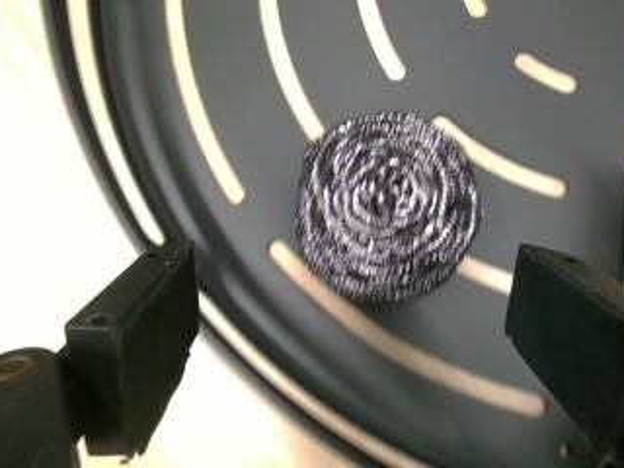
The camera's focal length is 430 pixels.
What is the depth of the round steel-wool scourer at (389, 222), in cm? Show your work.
Actual span ≈ 5.8 cm
Edge pixels: (361, 118), (410, 296)
Span in pixels = √((410 − 361)² + (296 − 118)²) = 185 px
Distance from the camera = focal length × actual span / span in pixels = 430 × 5.8 / 185 = 13.5 cm
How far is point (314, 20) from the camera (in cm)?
17.3
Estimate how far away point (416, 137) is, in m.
0.13
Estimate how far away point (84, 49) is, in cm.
18.1
